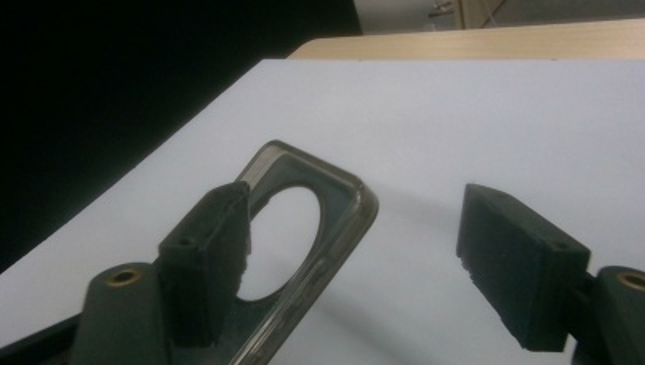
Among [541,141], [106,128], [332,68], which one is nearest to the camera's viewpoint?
[541,141]

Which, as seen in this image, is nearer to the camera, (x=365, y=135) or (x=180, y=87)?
(x=365, y=135)

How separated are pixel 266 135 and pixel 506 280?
31.5cm

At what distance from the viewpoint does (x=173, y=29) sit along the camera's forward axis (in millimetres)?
1073

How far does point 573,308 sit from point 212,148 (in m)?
0.378

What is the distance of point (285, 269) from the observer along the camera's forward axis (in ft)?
0.767

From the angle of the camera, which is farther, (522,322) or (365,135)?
(365,135)

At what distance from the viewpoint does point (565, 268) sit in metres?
0.068

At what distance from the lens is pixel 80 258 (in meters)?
0.338

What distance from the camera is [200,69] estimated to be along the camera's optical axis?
116.7 cm

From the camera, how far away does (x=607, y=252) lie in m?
0.165

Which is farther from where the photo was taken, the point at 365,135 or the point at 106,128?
the point at 106,128

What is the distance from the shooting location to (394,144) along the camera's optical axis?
0.921 feet

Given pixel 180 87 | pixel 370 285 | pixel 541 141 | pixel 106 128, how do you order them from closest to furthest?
pixel 370 285, pixel 541 141, pixel 106 128, pixel 180 87

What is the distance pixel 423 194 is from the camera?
0.768ft

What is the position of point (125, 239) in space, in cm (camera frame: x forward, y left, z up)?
(33.3, 18.9, -5.5)

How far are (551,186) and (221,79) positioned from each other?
47.23 inches

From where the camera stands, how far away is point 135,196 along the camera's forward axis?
1.259 feet

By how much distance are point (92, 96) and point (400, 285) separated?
3.510 ft

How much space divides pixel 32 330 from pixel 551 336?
1.217 feet

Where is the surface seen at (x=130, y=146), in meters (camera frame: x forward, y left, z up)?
(1.062, 0.588, 0.110)

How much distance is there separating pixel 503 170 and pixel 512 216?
15.9cm

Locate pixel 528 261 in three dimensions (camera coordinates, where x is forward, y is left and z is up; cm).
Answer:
(7.4, -4.4, -1.7)
